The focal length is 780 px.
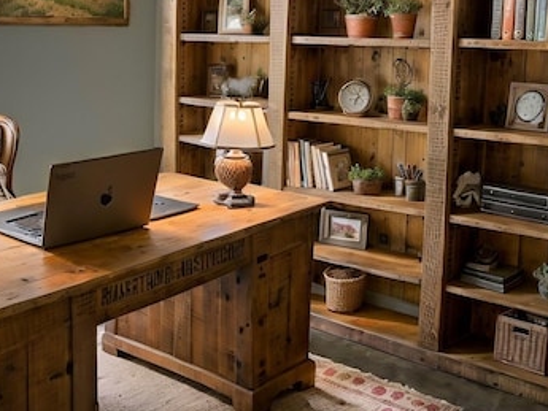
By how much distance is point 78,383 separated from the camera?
88.6 inches

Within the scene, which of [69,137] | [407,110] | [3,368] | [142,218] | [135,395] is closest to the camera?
[3,368]

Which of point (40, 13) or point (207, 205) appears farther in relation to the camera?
point (40, 13)

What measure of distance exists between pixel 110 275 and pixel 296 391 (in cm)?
133

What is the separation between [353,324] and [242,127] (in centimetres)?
139

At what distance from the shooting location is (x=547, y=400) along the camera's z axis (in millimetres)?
3358

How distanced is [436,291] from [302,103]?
115 cm

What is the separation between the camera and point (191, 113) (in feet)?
14.4

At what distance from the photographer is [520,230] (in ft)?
11.1

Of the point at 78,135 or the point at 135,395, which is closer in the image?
the point at 135,395

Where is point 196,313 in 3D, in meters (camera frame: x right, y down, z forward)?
(-0.31, 0.43, 3.11)

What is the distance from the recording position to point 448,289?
3583 millimetres

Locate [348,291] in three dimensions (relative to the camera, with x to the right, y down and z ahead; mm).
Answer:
(362, 419, 3970)

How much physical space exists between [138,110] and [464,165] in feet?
6.87

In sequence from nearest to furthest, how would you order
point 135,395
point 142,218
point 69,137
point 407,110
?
1. point 142,218
2. point 135,395
3. point 407,110
4. point 69,137

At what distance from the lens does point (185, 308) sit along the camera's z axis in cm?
314

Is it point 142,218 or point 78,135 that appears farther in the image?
point 78,135

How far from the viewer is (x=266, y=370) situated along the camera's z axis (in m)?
3.07

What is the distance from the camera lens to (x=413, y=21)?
366 centimetres

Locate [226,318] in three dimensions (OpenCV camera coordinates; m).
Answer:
(-0.19, 0.43, 3.01)

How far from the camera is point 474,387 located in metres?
3.47

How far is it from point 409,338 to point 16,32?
8.17ft

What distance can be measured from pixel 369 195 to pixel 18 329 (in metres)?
2.22
